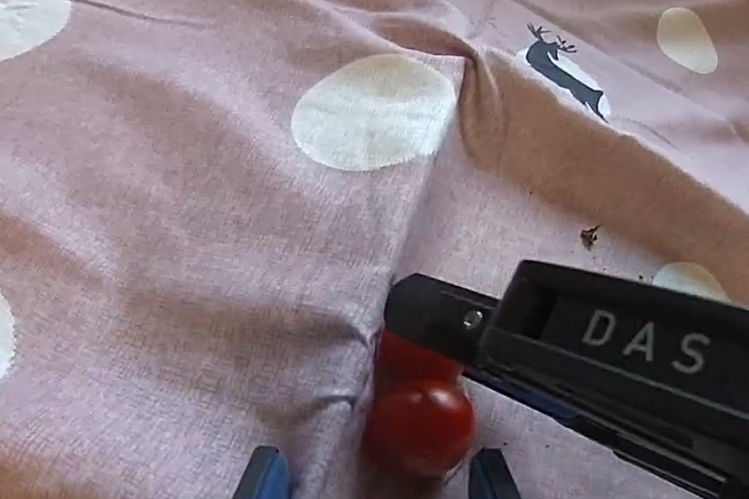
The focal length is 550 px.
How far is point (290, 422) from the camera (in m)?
0.128
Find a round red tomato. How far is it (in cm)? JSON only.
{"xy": [418, 425], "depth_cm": 14.5}
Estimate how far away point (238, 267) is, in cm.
15.9
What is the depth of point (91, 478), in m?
0.109
